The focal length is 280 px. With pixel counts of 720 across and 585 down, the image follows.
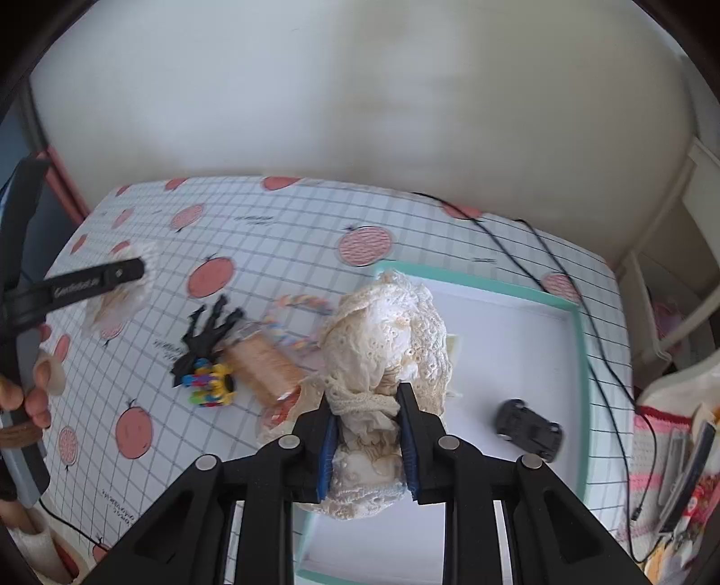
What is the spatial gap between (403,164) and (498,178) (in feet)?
0.525

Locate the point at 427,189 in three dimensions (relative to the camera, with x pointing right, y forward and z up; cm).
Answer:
(10.8, 43.7, 22.3)

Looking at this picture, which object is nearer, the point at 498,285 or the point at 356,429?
the point at 356,429

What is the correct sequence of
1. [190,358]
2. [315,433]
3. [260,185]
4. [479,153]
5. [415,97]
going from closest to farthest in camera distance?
[315,433], [190,358], [415,97], [479,153], [260,185]

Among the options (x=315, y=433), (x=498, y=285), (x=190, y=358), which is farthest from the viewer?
(x=498, y=285)

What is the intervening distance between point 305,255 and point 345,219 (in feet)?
0.258

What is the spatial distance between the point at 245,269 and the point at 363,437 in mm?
285

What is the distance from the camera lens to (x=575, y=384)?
0.219 meters

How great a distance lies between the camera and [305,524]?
0.180 meters

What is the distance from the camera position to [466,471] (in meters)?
0.061

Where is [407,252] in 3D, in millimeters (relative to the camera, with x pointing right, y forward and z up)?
(51, 319, 78)

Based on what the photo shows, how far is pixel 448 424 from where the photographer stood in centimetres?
21.8

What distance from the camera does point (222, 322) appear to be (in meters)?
0.276

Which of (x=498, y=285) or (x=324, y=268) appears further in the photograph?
(x=324, y=268)

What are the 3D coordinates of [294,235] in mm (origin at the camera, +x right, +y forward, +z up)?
(-91, 339, 107)

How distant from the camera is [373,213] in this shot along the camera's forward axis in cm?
35.4

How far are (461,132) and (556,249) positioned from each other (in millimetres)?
221

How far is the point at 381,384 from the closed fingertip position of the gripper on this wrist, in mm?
31

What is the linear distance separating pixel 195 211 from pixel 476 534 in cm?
52.2

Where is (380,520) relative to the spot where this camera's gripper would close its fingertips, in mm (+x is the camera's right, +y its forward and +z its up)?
(11, 51, -127)

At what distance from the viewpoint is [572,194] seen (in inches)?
12.87

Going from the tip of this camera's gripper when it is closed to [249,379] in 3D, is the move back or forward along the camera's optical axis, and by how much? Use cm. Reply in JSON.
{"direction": "forward", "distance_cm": 9.0}

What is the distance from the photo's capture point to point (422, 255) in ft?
1.035

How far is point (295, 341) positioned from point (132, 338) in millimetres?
243

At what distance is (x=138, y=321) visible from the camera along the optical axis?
0.924 feet

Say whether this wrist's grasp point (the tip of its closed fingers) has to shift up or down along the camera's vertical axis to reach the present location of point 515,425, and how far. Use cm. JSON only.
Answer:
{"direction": "down", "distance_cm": 5.2}
